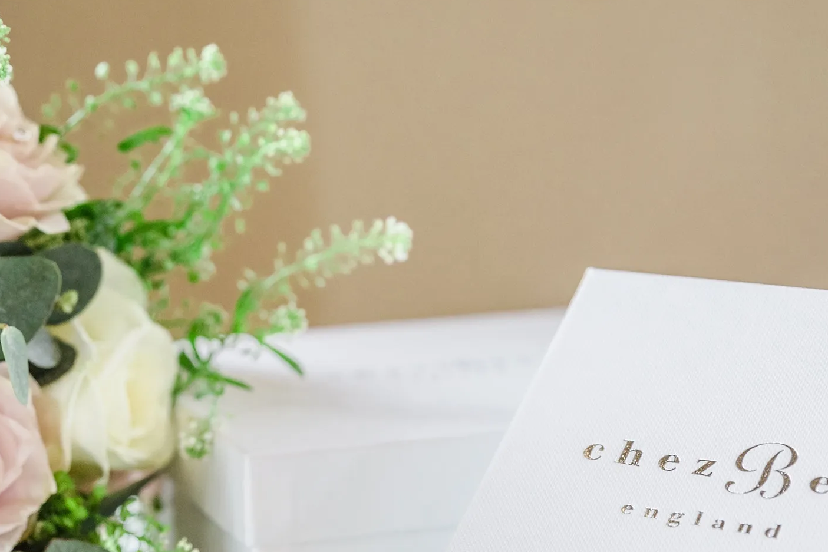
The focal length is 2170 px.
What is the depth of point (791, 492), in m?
0.51
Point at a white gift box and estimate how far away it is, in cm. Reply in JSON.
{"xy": [345, 487], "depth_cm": 60.2}
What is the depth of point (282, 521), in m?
0.60
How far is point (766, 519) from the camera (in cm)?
51.1
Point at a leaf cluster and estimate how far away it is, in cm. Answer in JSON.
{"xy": [9, 315], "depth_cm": 58.0}
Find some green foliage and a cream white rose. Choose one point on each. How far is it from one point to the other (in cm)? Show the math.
Green foliage: pixel (191, 185), depth ~ 69.0 cm
Cream white rose: pixel (112, 383), depth ~ 62.5 cm
Gap in the image plane ~ 6.3 cm
Depth gap = 69.0 - 62.5 = 6.5 cm
Total distance = sqrt(gap in the image plane**2 + depth gap**2) = sqrt(6.3**2 + 6.5**2) = 9.1 cm
